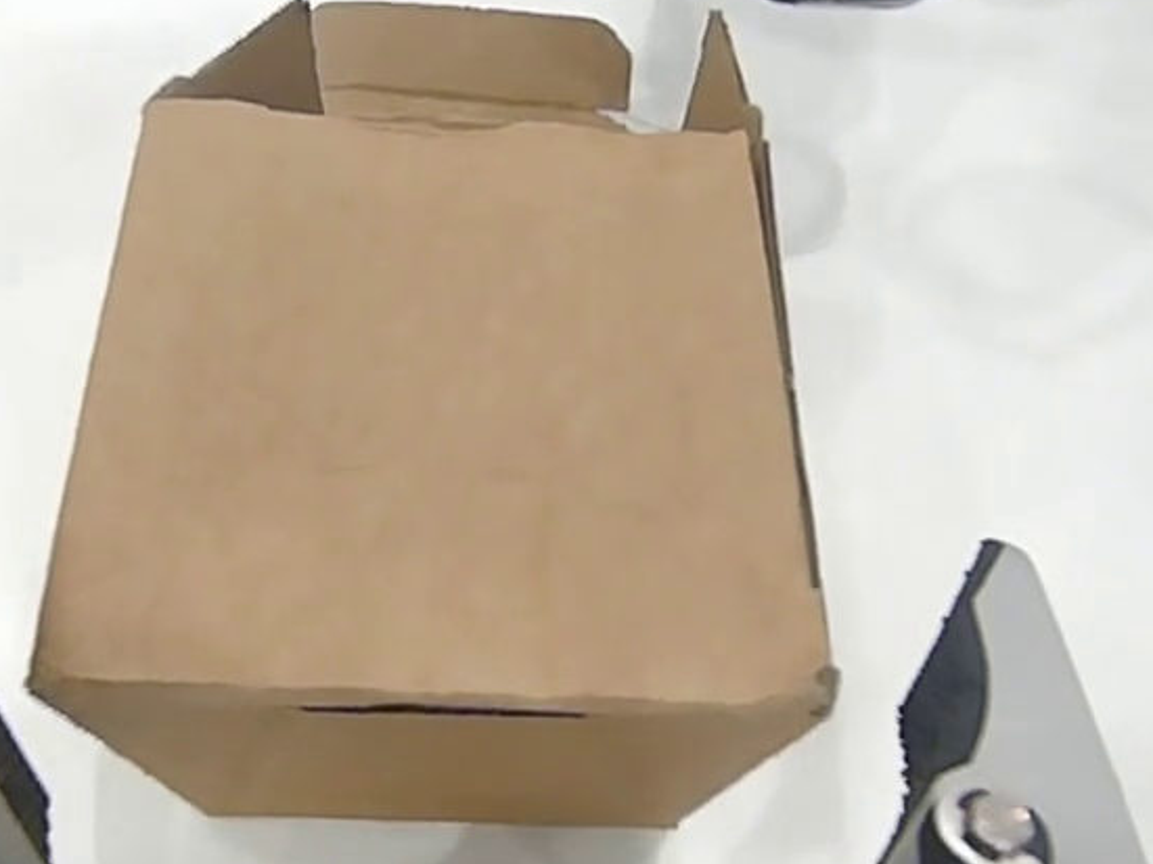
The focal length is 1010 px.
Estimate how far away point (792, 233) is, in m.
0.230
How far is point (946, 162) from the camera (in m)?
0.243
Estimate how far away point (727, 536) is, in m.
0.105
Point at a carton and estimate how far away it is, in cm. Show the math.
Position in the image: (444, 427)
Edges: (83, 403), (798, 427)
Apparent span = √((798 - 83)² + (427 - 403)²) = 715 px
Actual span ≈ 7.8 cm
Depth = focal length · actual span / apparent span = 1010 · 7.8 / 715 = 11.0 cm
